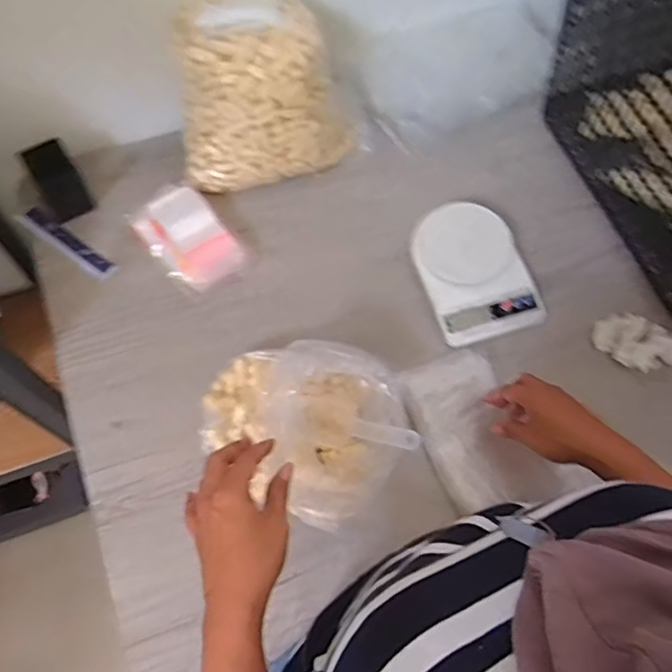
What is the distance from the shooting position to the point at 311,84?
71.3cm

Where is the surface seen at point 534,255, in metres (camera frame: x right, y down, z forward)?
(0.263, -0.106, 0.812)

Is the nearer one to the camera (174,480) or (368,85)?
(174,480)

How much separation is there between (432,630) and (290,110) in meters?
0.608

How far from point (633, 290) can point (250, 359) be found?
511 millimetres

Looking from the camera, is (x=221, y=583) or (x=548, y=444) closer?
(x=221, y=583)

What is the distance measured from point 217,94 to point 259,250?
20.0cm

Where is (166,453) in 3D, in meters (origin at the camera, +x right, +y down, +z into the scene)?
(-0.199, 0.138, 0.697)

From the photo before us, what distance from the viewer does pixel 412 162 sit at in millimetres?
886

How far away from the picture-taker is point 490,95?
2.978 feet

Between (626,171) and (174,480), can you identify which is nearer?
(174,480)

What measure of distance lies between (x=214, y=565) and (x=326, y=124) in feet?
1.840

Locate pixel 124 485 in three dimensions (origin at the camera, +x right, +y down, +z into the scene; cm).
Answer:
(-24.2, 17.2, 67.8)

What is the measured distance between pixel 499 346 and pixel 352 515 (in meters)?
0.299

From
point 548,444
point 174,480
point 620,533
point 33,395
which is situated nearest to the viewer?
point 620,533

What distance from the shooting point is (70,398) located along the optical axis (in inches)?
27.80

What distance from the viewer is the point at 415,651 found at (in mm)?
265

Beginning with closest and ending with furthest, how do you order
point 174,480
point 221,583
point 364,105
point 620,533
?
point 620,533, point 221,583, point 174,480, point 364,105

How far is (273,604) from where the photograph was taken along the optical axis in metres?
0.627

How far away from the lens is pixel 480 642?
25.6cm

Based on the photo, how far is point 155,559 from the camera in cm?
65.2

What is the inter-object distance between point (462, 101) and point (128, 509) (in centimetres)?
71.5

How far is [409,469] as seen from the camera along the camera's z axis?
0.696 metres
